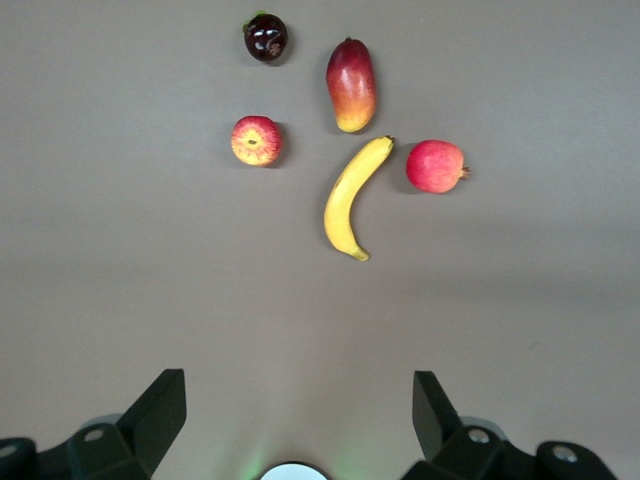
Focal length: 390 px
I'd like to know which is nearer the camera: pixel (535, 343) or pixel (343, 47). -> Pixel (343, 47) is closer.
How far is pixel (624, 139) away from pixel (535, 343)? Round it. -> It comes to 34 centimeters.
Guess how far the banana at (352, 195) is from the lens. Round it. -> Looks like 57 centimeters.
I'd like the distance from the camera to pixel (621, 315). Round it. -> Roughly 61 centimeters.
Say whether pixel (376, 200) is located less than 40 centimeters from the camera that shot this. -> Nope.
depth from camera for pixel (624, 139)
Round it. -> Approximately 56 centimeters.
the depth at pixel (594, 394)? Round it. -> The depth is 64 centimeters.
